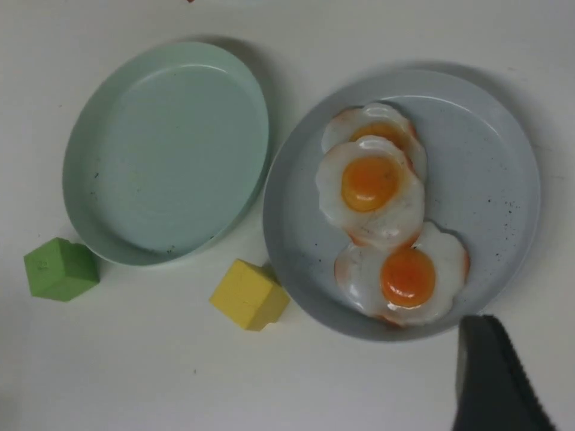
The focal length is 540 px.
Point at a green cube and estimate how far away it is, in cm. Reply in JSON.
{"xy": [60, 269], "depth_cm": 40.9}
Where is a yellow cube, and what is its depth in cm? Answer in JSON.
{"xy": [249, 293], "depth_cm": 35.4}
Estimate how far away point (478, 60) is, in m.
0.385
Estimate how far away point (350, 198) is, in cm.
36.5
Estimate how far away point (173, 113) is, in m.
0.454
